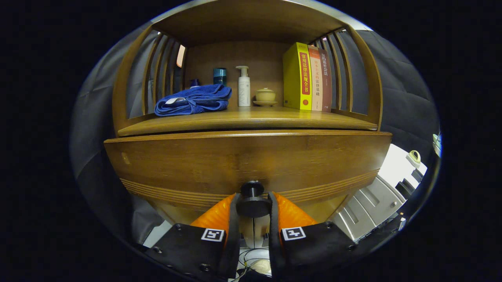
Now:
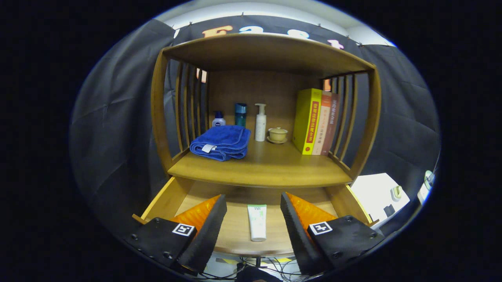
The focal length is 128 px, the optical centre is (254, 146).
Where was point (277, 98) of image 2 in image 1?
[260, 62]
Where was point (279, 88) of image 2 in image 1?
[261, 53]
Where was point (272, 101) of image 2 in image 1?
[256, 66]
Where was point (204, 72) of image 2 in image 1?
[182, 46]
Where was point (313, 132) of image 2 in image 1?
[307, 82]
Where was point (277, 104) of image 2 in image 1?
[262, 69]
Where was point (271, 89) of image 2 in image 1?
[253, 54]
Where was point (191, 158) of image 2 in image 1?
[153, 119]
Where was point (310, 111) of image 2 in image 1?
[299, 61]
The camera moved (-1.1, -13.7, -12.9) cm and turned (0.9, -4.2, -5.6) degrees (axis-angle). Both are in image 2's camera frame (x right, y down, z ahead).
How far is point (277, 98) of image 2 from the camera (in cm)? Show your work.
Same point in image 1: (260, 62)
Lens distortion: too large to triangulate
Depth ≈ 56.9 cm
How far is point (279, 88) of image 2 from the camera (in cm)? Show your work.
Same point in image 1: (261, 53)
Lens distortion: too large to triangulate
Depth ≈ 54.9 cm
